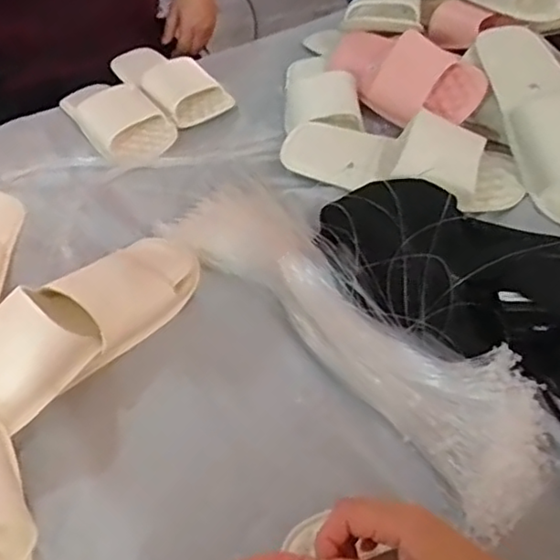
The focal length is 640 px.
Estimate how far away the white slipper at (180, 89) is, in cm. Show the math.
Opposite edges: (133, 50), (214, 117)
True size parallel to the image plane ≈ 15.1 cm
Size in pixels = √((214 - 133)² + (117 - 50)²) = 105 px
Depth = focal length × true size / size in pixels = 640 × 15.1 / 105 = 92.0 cm
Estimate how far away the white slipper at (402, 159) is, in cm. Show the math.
Opposite edges: (280, 147), (525, 191)
True size parallel to the image plane ≈ 28.5 cm
Size in pixels = √((525 - 280)² + (191 - 147)²) = 249 px
Depth = focal length × true size / size in pixels = 640 × 28.5 / 249 = 73.3 cm
